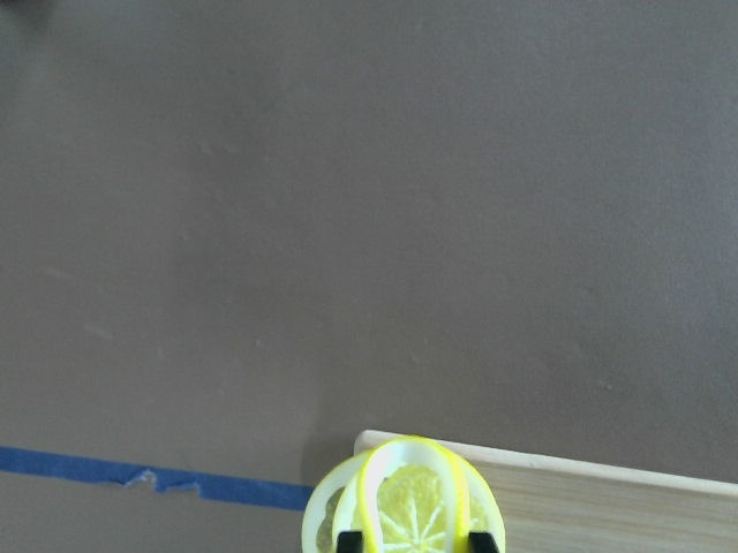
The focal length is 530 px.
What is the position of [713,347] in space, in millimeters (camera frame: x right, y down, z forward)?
(135, 29, 210)

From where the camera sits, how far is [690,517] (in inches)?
7.76

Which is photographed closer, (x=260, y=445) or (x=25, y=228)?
(x=260, y=445)

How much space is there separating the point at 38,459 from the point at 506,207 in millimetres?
228

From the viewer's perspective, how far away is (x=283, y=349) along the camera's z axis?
225 millimetres

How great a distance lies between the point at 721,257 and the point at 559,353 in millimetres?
75

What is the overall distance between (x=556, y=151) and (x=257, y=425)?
0.558 ft

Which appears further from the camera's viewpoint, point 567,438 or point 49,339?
point 49,339

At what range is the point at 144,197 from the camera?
23.9 cm

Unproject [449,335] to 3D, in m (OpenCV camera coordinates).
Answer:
(0.032, 0.025, 0.220)

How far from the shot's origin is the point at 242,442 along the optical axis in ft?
0.728

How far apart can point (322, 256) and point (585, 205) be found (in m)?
0.112

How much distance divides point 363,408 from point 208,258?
0.306 ft

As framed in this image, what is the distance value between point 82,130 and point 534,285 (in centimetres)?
21.4

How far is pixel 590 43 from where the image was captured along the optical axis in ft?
0.750

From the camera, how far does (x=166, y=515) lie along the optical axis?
22.1 centimetres

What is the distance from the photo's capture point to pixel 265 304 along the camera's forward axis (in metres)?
0.228

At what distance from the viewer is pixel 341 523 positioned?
0.158 metres

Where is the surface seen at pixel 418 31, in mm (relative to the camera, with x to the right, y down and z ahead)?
(21, -108, 236)

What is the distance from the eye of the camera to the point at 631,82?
225 mm
